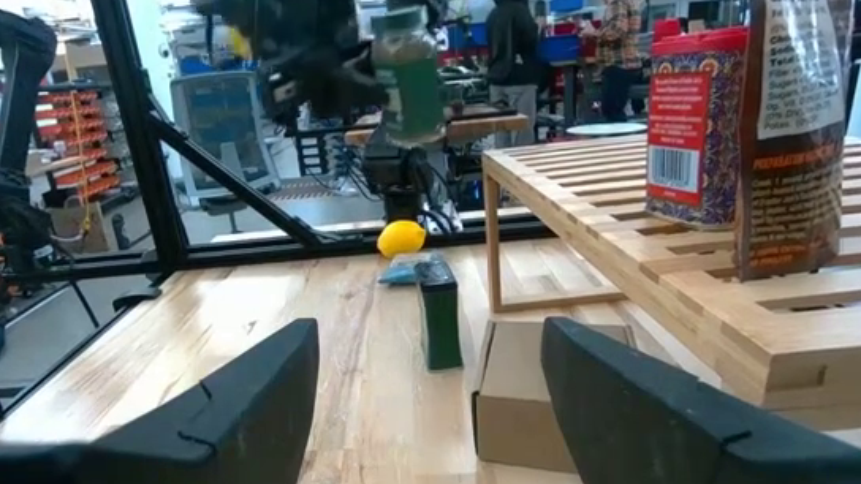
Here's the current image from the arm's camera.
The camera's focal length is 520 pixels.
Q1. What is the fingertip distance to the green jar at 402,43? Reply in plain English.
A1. It's 13.8 in.

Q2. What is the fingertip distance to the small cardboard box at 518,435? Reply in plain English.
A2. It's 9.6 in.

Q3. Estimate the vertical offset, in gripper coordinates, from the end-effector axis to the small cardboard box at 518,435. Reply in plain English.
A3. Move 6.3 in down.

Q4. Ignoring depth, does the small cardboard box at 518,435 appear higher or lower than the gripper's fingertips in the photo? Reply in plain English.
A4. In the photo, the small cardboard box at 518,435 appears lower than the gripper's fingertips.

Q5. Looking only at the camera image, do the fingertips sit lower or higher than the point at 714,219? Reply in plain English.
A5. In the camera image, the fingertips appear lower than the point at 714,219.

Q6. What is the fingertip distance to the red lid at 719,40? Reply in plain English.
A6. It's 7.1 in.

